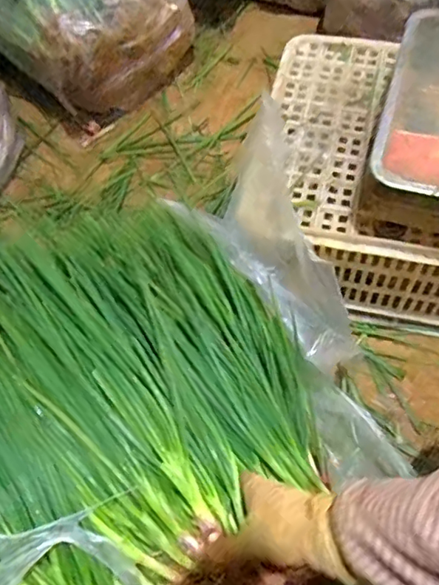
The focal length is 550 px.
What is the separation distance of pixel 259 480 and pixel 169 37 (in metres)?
0.859

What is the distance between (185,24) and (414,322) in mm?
705

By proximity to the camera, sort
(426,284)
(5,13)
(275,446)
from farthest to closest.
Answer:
(5,13)
(426,284)
(275,446)

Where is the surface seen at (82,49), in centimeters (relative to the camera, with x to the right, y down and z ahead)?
(-22.5, -39.8, 92.2)

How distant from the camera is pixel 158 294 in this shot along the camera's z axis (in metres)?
0.616

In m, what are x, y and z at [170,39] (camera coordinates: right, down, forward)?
(-0.091, -0.466, 1.041)

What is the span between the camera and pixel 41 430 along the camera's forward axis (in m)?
0.480

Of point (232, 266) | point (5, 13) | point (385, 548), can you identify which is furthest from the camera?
point (5, 13)

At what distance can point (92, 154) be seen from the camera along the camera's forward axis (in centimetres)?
103.7

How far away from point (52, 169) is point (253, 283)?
54.4 centimetres

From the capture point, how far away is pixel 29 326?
523mm

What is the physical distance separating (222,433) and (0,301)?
0.824 feet

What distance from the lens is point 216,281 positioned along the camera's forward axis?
660mm

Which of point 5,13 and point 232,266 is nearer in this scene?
point 232,266

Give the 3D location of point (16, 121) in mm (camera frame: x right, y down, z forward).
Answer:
(-380, -319, 1047)

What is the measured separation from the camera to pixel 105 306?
568 millimetres

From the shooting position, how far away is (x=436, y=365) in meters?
0.792

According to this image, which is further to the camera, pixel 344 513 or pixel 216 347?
pixel 216 347

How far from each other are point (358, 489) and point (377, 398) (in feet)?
1.330

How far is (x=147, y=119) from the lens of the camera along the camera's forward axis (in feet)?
3.490

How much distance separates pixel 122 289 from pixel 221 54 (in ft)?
2.414

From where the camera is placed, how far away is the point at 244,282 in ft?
2.185

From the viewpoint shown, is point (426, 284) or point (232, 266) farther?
point (426, 284)
